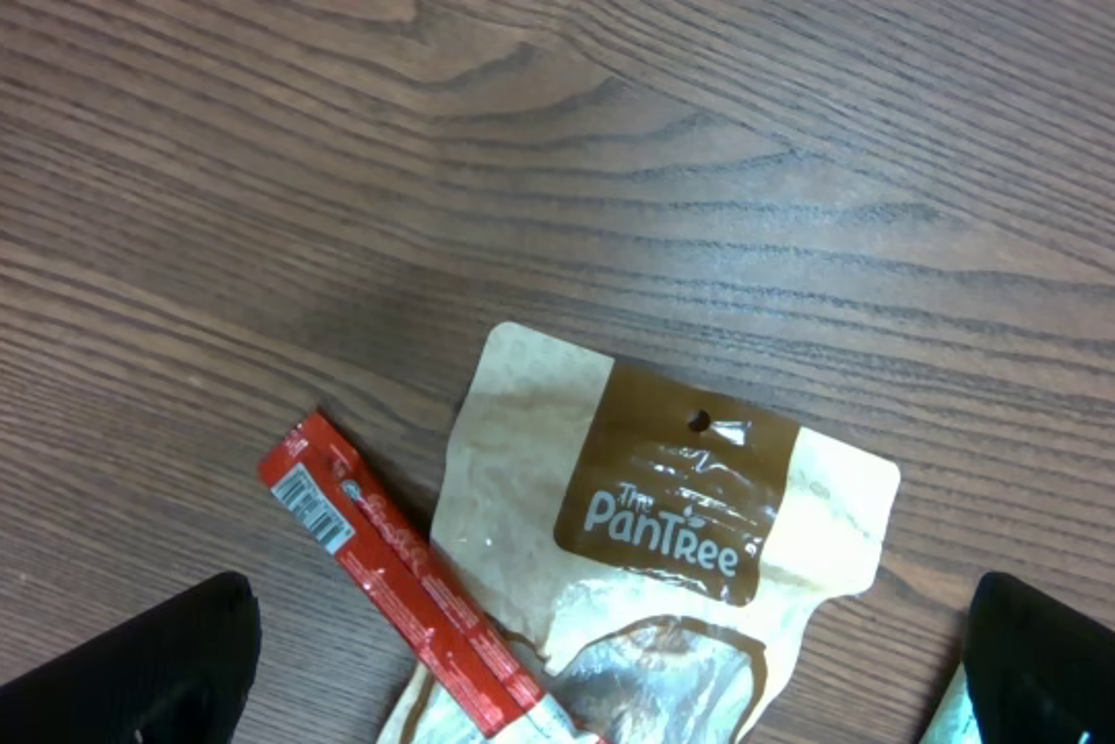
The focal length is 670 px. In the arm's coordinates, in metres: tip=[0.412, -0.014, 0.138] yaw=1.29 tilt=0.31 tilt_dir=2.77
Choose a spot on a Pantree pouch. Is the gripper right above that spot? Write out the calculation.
Pantree pouch: pixel (655, 519)
Going straight down, the gripper lands at: (586, 419)
Gap right in the image ~ 0.024 m
Gap up in the image ~ -0.032 m
Image right, in the arm's axes = (cos(yaw), sin(yaw)) = (cos(1.29), sin(1.29)) = (0.277, 0.961)
Image up, in the arm's axes = (-sin(yaw), cos(yaw)) = (-0.961, 0.277)
Move = gap right * image right + gap up * image up = 0.024 * (0.277, 0.961) + (-0.032) * (-0.961, 0.277) = (0.037, 0.014) m
Target = tip + move = (0.412, -0.014) + (0.037, 0.014) = (0.449, 0.000) m
Length of the move = sqrt(0.037**2 + 0.014**2) = 0.040 m
Lined up (within 0.02 m)? 0.040 >= 0.02, so no
